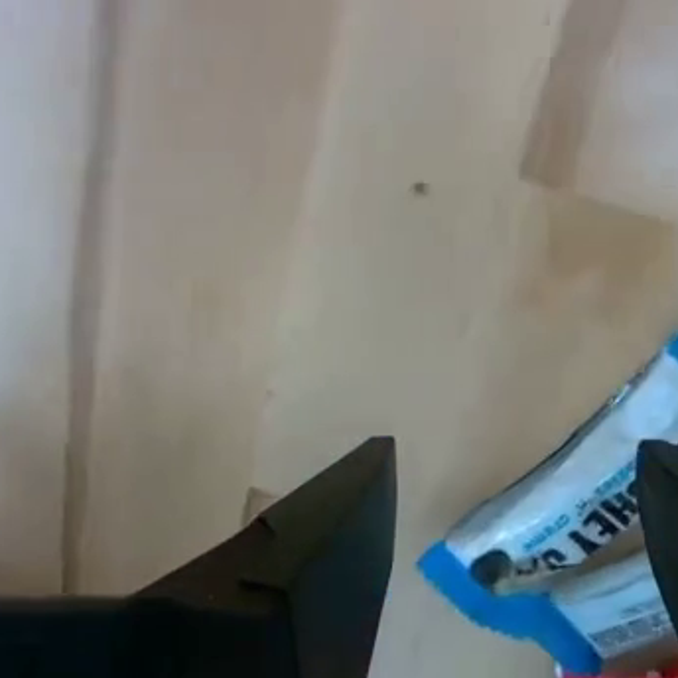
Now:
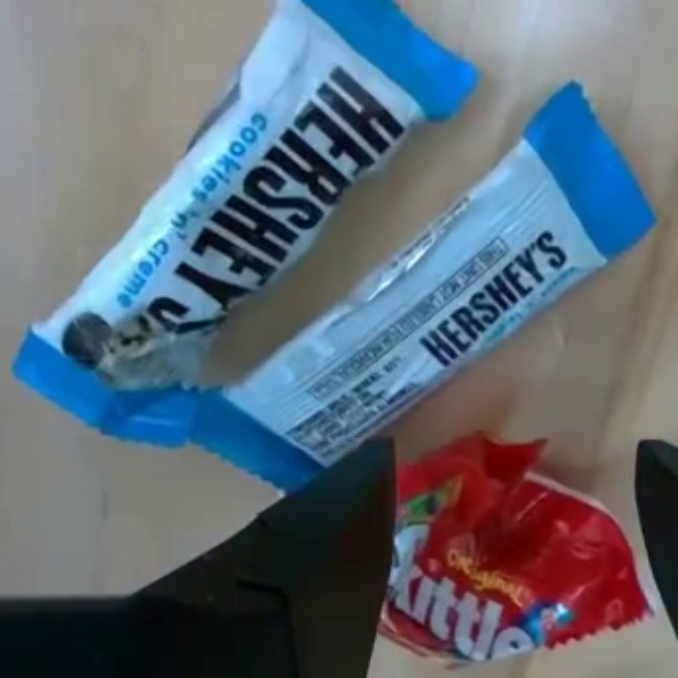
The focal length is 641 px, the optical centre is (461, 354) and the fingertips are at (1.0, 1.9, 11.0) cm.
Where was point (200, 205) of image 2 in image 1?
[596, 497]
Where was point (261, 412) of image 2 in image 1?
[578, 620]
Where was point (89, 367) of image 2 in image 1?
[484, 583]
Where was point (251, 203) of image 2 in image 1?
[625, 495]
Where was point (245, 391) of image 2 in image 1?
[573, 605]
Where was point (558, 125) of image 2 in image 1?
out of view
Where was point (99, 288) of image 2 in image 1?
[508, 534]
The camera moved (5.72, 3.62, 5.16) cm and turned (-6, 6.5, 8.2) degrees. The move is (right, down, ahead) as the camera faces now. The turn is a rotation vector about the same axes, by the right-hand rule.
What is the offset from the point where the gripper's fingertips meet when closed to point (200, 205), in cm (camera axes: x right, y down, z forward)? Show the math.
Match in image 1: (596, 497)
Lens distortion: small
With the camera's turn undone = (596, 497) rotated by (6, -6.5, -8.2) degrees = (534, 411)
Parallax in x = 534 - 200 = 334 px
Pixels from centre = 534 - 461 = 73 px
Depth = (focal length * move right - pixels from centre * move ahead) / parallax = (641 * 5.72 - 73 * 5.16) / 334 = (3666.52 - 376.68) / 334 = 3289.84 / 334 = 9.8 cm
Right of the camera = (x - centre x) * depth / focal length = (200 - 461) * 9.8 / 641 = -4.0 cm
Down from the camera = (y - centre y) * depth / focal length = (205 - 354) * 9.8 / 641 = -2.3 cm
From the fingertips = (right, down, depth) - fingertips = (-4.0, -2.3, 9.8) - (1.0, 1.9, 11.0) = (-5.0, -4.2, -1.2) cm
Would closing now pinch that exact spot? no
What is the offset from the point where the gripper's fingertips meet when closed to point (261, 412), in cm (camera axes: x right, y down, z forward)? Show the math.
Match in image 1: (578, 620)
Lens distortion: small
With the camera's turn undone = (578, 620) rotated by (6, -6.5, -8.2) degrees = (532, 528)
Parallax in x = 532 - 261 = 271 px
Pixels from centre = 532 - 461 = 71 px
Depth = (focal length * move right - pixels from centre * move ahead) / parallax = (641 * 5.72 - 71 * 5.16) / 271 = (3666.52 - 366.36) / 271 = 3300.16 / 271 = 12.2 cm
Right of the camera = (x - centre x) * depth / focal length = (261 - 461) * 12.2 / 641 = -3.8 cm
Down from the camera = (y - centre y) * depth / focal length = (412 - 354) * 12.2 / 641 = 1.1 cm
From the fingertips = (right, down, depth) - fingertips = (-3.8, 1.1, 12.2) - (1.0, 1.9, 11.0) = (-4.8, -0.8, 1.2) cm
Would closing now pinch that exact spot? maybe
